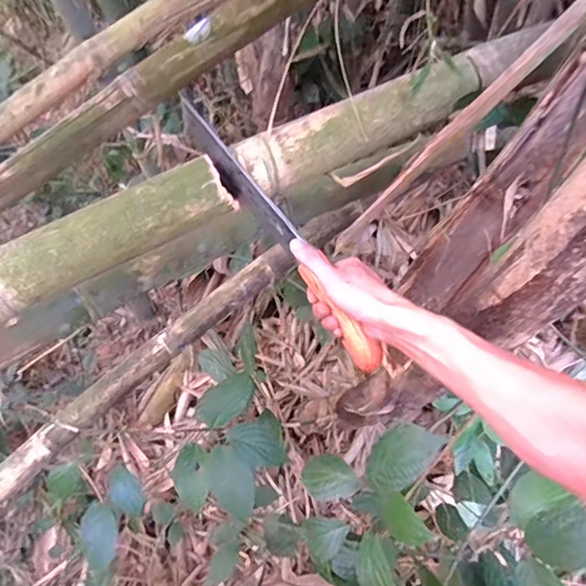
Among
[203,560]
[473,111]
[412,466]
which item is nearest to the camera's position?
[412,466]

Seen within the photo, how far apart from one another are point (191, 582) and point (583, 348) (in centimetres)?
123.0

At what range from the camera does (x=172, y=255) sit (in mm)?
751

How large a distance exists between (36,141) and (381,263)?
3.466ft

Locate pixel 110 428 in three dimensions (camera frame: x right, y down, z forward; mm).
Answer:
(-685, 511, 1764)

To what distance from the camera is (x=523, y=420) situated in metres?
0.416

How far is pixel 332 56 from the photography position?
4.591ft

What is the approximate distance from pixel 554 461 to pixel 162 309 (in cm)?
158.4

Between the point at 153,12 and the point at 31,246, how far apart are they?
28.4 centimetres

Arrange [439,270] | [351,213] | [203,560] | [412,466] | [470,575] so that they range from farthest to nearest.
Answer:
[203,560]
[351,213]
[470,575]
[439,270]
[412,466]

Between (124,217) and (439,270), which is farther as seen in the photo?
(439,270)

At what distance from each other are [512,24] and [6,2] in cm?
123.1

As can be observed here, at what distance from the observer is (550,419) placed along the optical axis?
403 mm

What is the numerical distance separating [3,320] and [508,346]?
0.586 metres

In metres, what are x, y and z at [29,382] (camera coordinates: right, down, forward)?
(-1.278, 0.438, 2.288)

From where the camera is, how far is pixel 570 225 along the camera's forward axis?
41.6 cm

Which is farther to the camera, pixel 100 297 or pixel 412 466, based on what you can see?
pixel 100 297

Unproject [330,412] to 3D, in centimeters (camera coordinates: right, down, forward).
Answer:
(8.8, 28.6, 112.7)

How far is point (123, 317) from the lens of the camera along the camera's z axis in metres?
2.009

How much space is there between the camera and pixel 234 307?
1.125 m

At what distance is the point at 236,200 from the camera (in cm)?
62.0

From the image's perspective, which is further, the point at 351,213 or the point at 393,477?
the point at 351,213

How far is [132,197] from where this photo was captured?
0.560 meters
